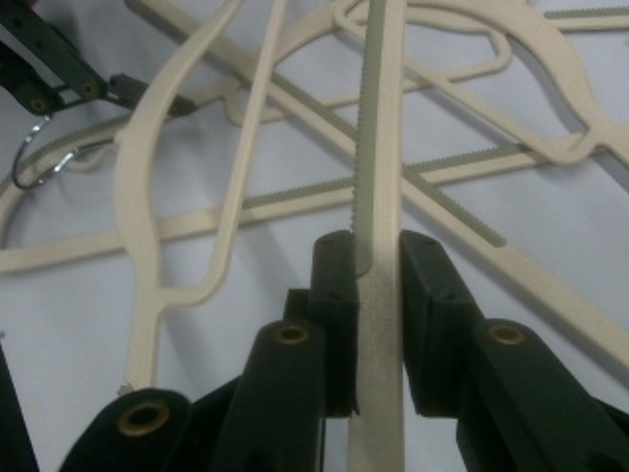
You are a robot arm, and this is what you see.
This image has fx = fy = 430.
far object point (472, 240) vs the metal hook at (20, 166) - The metal hook at (20, 166)
far object point (148, 398) vs point (596, 24) - Point (596, 24)
point (339, 117) depth (from camera) - 22.1 cm
point (278, 207) distance to camera - 20.7 cm
depth to point (36, 321) - 20.7 cm
point (339, 117) / the metal hook at (20, 166) distance - 17.3 cm
lens-to-point (529, 95) distance - 20.9 cm
Distance (point (148, 398), point (529, 95)) - 21.9 cm
